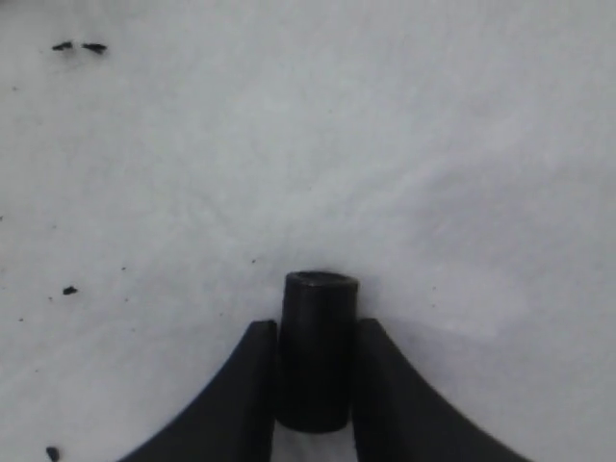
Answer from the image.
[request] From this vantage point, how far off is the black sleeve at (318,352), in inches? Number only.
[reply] 4.0
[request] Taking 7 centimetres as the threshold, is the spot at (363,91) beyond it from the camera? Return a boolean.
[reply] true
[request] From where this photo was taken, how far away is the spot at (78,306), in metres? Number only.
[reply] 0.121
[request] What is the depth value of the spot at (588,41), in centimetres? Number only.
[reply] 11.7
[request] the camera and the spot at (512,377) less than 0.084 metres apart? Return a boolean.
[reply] false
